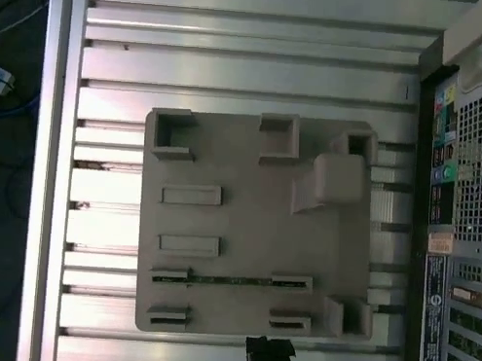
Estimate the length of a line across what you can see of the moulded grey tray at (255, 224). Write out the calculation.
Physical size ≈ 21.5 cm
Edges: (141, 219), (369, 228)
Size in pixels = √((369 - 141)² + (228 - 219)²) = 228 px
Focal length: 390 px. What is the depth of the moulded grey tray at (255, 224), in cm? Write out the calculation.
Distance from the camera = focal length · physical size / size in pixels = 390 · 21.5 / 228 = 36.8 cm
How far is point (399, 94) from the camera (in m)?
0.378
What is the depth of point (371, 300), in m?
0.371
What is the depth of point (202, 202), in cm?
35.2
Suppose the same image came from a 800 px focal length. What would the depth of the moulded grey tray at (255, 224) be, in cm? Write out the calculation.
Distance from the camera = focal length · physical size / size in pixels = 800 · 21.5 / 228 = 75.4 cm
